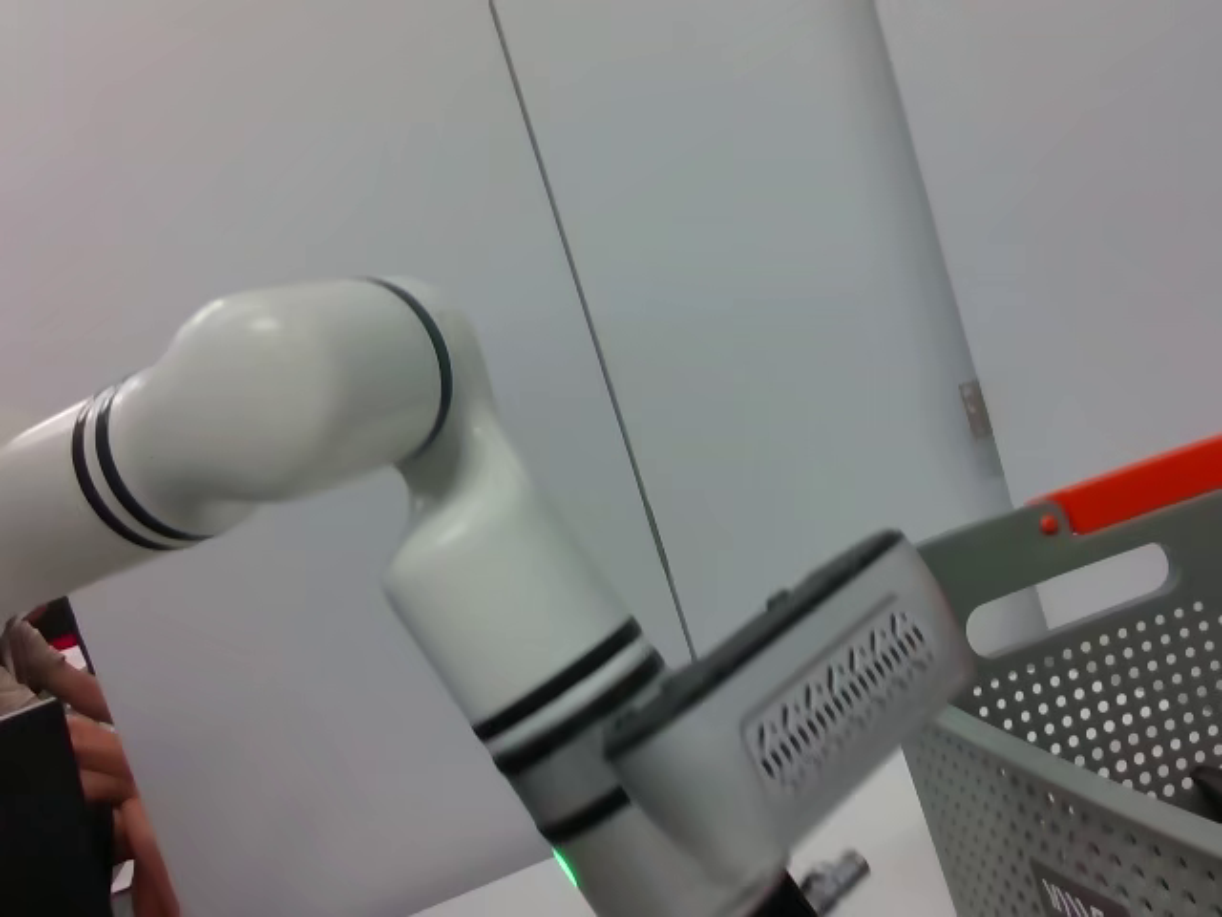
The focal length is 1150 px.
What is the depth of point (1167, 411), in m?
0.72
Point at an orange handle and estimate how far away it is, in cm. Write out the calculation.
Location: (1186, 472)
Endpoints: (1126, 466), (1142, 513)
Size in pixels = √((1142 − 1126)² + (513 − 466)²) = 50 px
Actual size ≈ 2.4 cm
Distance from the camera = focal length × actual size / size in pixels = 1150 × 2.4 / 50 = 55.2 cm
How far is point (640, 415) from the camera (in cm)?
84.3
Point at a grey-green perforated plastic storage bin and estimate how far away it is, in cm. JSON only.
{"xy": [1062, 803], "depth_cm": 36.1}
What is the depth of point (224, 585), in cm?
80.3
